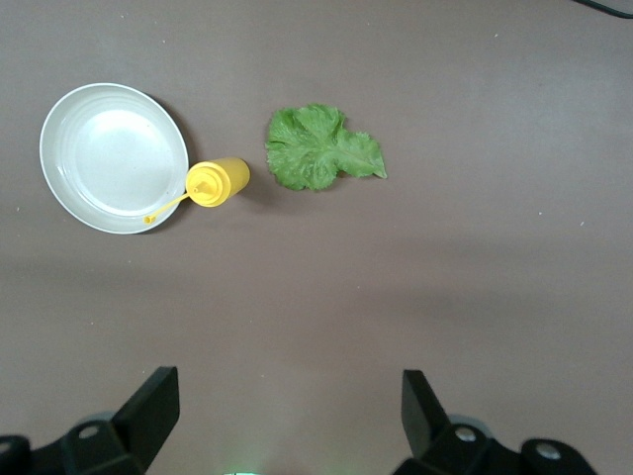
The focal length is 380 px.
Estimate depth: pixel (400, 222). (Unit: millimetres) Looks like 552 mm.
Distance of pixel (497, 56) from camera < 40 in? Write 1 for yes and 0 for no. 1
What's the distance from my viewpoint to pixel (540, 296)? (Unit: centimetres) Looks like 57.9 cm.
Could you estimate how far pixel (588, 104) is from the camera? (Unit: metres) Roughly 0.512 m from the viewpoint.
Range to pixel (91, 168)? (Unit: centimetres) 52.8 cm from the camera.
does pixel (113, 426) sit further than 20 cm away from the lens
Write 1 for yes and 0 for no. 0
